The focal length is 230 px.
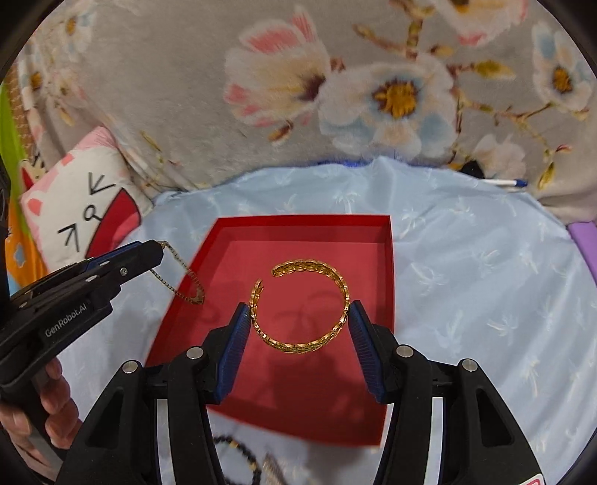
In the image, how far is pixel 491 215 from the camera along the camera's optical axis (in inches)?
9.53

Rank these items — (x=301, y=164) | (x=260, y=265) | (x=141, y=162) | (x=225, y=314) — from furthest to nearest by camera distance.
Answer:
1. (x=141, y=162)
2. (x=301, y=164)
3. (x=260, y=265)
4. (x=225, y=314)

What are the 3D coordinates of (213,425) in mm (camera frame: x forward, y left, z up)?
(180, 91, -185)

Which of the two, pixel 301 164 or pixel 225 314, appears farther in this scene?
pixel 301 164

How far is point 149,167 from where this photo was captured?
460 millimetres

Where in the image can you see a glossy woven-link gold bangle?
[300, 308]

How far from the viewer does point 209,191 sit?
1.498ft

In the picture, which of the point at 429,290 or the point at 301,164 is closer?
the point at 429,290

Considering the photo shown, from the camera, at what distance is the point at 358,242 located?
300 millimetres

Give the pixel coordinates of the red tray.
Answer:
(387, 261)

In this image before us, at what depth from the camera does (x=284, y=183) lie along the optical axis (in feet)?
1.312

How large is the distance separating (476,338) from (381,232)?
17.5cm

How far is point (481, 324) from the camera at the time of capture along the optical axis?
19.0 cm

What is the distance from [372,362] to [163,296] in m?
0.339

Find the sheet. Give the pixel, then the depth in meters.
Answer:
[485,269], 0.217 meters

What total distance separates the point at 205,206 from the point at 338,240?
273 mm

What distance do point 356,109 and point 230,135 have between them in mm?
227

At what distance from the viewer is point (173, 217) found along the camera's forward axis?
1.383 ft

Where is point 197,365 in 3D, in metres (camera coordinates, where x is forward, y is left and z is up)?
(0.066, 0.035, -0.039)

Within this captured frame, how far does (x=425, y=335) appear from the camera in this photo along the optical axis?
20.3 centimetres
